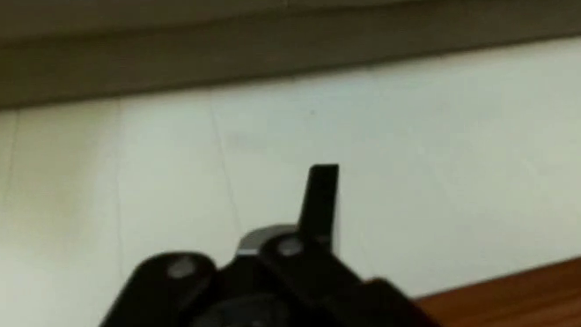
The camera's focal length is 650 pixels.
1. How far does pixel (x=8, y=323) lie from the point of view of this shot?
Measured from the camera, pixel (x=8, y=323) is 0.422 m away.
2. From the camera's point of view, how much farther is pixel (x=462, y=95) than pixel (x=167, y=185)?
The depth of pixel (x=462, y=95) exceeds that of pixel (x=167, y=185) by 0.076 m.
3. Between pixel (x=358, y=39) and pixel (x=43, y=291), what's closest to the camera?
Between pixel (x=358, y=39) and pixel (x=43, y=291), the one that comes first in depth is pixel (x=43, y=291).
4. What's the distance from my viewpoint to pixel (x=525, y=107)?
Pixel (x=525, y=107) appears at a camera distance of 0.569 m.
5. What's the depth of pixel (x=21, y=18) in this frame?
The camera's distance to pixel (x=21, y=18) comes out to 0.502 m.
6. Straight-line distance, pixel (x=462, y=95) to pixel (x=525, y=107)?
A straight line from pixel (x=462, y=95) to pixel (x=525, y=107) would be 0.058 m long.
